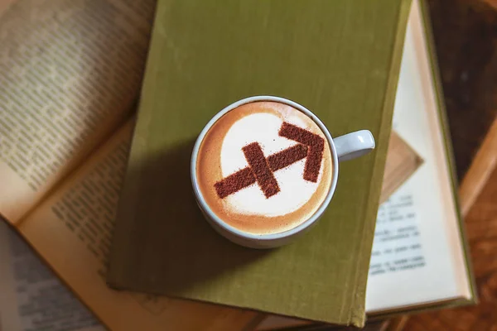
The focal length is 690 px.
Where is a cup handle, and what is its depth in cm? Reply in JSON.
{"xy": [354, 145], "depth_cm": 38.2}
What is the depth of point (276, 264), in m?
0.427
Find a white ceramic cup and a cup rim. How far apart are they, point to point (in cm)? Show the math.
White ceramic cup: pixel (285, 237), depth ≈ 37.3 cm
Cup rim: pixel (262, 236), depth ≈ 37.2 cm
Offset across the image ≈ 1.2 cm
Depth offset = 37.3 - 37.2 = 0.1 cm
Distance = √(offset across the image² + depth offset²) = √(1.2² + 0.1²) = 1.2 cm
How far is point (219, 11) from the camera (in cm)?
44.8
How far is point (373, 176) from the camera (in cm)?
43.5
